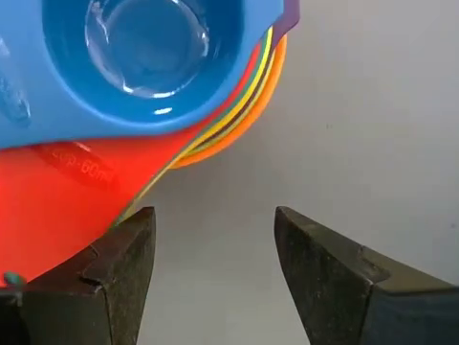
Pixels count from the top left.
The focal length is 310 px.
* **the blue measuring cup at (x=24, y=72) side relative to gripper (left/right):** left
* **Up/down to aim the fingers at the blue measuring cup at (x=24, y=72) (camera frame):** up
* **distance camera to the blue measuring cup at (x=24, y=72) (mm):** 76
